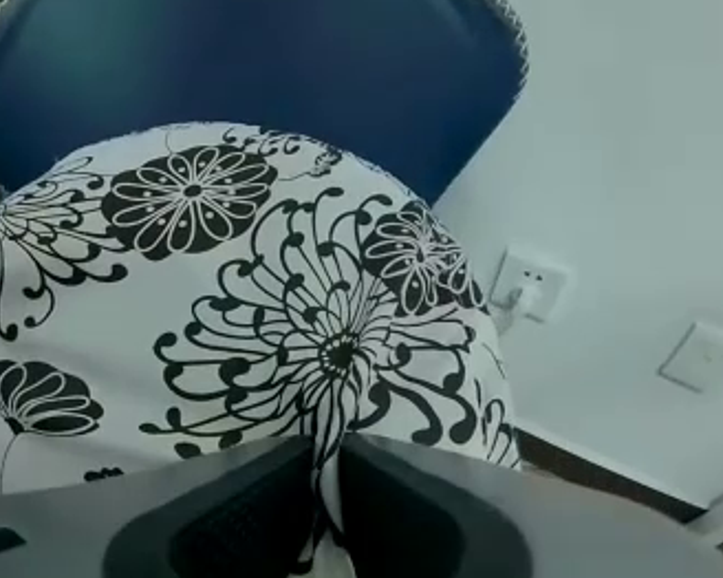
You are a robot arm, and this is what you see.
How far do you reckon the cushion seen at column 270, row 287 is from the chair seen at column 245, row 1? Roughly 22.6 cm.
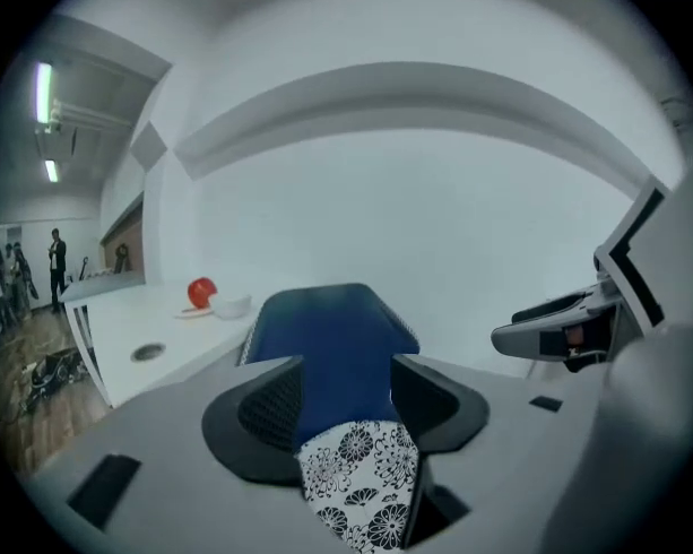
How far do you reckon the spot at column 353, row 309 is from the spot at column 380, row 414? Roughly 32.6 cm.
